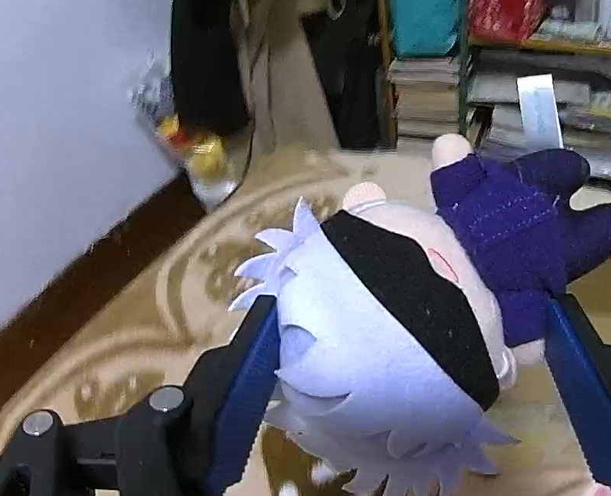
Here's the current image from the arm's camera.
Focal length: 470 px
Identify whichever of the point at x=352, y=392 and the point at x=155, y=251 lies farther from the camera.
The point at x=155, y=251, it's more distant.
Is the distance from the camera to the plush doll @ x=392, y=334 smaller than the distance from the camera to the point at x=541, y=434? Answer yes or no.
Yes
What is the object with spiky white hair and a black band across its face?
It is a soft plush doll.
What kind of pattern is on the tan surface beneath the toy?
It has a curving, swirling pattern in brown and cream.
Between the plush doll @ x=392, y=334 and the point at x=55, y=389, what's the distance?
Just about 17.4 inches.
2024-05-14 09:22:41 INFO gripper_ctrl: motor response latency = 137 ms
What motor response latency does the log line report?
The log line reports a motor response latency of 137 ms.
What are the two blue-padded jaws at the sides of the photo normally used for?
Gripping and holding objects
